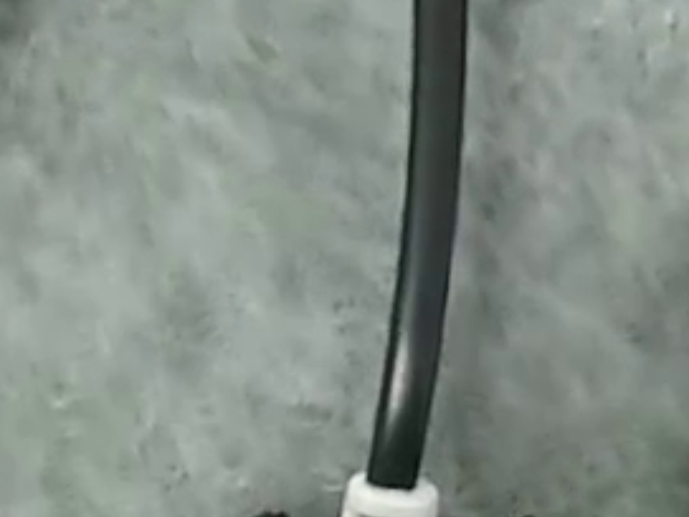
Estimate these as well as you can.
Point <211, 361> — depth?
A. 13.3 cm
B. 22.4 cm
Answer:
A
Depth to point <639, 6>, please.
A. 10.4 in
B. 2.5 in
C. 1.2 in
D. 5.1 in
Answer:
D
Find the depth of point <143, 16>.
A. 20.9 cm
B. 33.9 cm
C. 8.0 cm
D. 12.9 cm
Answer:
D
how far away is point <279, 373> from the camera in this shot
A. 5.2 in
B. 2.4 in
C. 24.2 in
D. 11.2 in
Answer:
A
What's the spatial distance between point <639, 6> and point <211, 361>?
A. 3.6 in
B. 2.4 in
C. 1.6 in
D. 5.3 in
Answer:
B
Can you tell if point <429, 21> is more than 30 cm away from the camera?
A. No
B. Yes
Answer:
A
